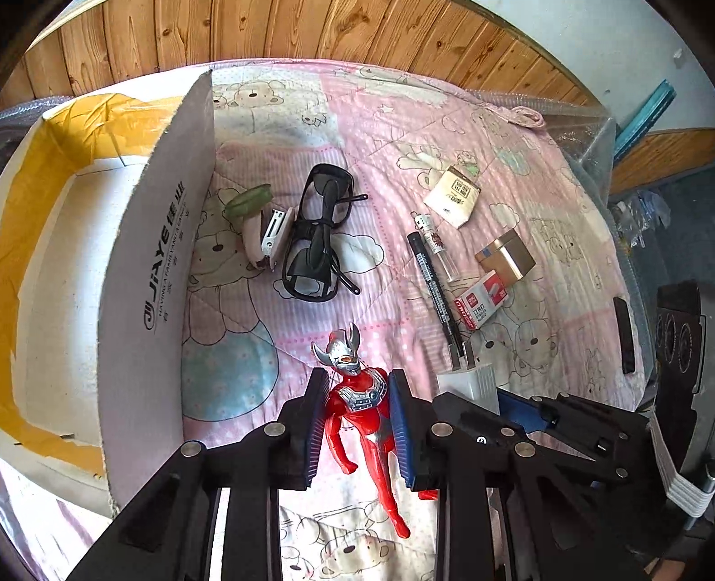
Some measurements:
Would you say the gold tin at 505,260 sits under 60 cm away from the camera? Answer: Yes
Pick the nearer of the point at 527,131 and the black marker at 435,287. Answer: The black marker at 435,287
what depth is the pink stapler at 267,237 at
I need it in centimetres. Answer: Around 23.0 cm
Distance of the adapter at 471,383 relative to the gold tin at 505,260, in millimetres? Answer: Around 200 mm
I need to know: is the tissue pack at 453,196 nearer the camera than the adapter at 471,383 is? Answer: No
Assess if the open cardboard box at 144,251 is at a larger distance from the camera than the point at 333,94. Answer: No
